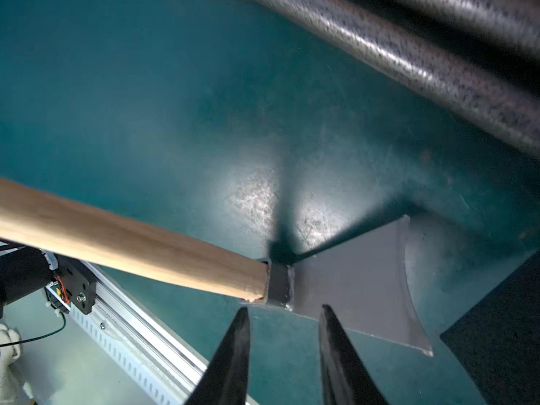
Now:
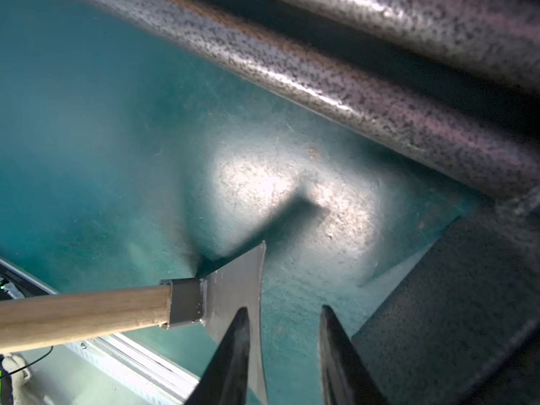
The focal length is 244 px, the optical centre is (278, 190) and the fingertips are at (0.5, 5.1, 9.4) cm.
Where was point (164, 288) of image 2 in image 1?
[262, 264]
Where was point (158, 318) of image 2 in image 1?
[258, 290]
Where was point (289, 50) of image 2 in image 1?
[454, 59]
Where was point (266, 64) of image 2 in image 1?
[429, 68]
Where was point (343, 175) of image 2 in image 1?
[451, 181]
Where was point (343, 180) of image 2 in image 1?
[451, 186]
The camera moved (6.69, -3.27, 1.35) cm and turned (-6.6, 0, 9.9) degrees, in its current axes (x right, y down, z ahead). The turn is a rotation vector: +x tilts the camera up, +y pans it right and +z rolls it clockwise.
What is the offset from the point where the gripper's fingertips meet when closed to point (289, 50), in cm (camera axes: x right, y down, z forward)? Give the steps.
In image 1: (454, 59)
Lens distortion: small
Corrected for the turn = (454, 59) rotated by (6.6, 0, -9.9) degrees = (439, -11)
Disparity in x = 439 − 289 = 150 px
Pixels from centre = 439 − 278 = 161 px
Depth = (focal length × move right − pixels from centre × move ahead) / disparity = (244 × 6.69 − 161 × 1.35) / 150 = (1632.36 − 217.35) / 150 = 1415.01 / 150 = 9.4 cm
Right of the camera ≈ 0.4 cm
Down from the camera ≈ -5.0 cm
Offset = (right, down, depth) − fingertips = (0.4, -5.0, 9.4) − (0.5, 5.1, 9.4) = (-0.1, -10.1, 0.0) cm
Is that point where the fingertips would close? no
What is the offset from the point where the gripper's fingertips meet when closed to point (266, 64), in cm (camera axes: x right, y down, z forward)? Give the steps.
In image 1: (429, 68)
Lens distortion: small
Corrected for the turn = (429, 68) rotated by (6.6, 0, -9.9) degrees = (413, 4)
Disparity in x = 413 − 266 = 147 px
Pixels from centre = 413 − 278 = 135 px
Depth = (focal length × move right − pixels from centre × move ahead) / disparity = (244 × 6.69 − 135 × 1.35) / 147 = (1632.36 − 182.25) / 147 = 1450.11 / 147 = 9.9 cm
Right of the camera ≈ -0.5 cm
Down from the camera ≈ -4.7 cm
Offset = (right, down, depth) − fingertips = (-0.5, -4.7, 9.9) − (0.5, 5.1, 9.4) = (-1.0, -9.8, 0.5) cm
Is that point where the fingertips would close? no
